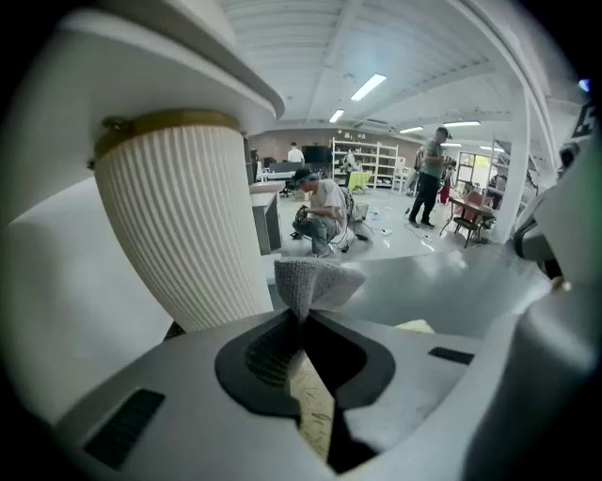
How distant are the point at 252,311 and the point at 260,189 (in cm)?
110.4

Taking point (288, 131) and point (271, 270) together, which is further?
point (288, 131)

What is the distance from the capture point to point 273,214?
147.9cm

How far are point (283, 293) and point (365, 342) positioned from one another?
0.189 ft

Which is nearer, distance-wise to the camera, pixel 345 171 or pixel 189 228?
pixel 189 228

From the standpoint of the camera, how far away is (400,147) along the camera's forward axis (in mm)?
4003

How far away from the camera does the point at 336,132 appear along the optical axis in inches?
154.68

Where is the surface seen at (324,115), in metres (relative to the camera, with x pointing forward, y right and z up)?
(3.352, 0.734, 3.667)

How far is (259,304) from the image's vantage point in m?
0.352

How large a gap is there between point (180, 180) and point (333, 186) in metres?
1.213

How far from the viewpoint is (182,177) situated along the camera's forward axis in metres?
0.137

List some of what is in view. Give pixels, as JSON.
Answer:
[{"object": "grey tuft", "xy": [315, 281]}]

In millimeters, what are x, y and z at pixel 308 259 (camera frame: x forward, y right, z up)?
(95, 7, -14)

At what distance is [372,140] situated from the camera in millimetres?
4044

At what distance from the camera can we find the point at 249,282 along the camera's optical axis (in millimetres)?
302

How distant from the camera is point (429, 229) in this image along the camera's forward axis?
6.647 feet

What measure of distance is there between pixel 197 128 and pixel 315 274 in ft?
0.700

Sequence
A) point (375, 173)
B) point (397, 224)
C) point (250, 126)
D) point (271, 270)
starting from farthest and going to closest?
point (375, 173) > point (397, 224) > point (271, 270) > point (250, 126)
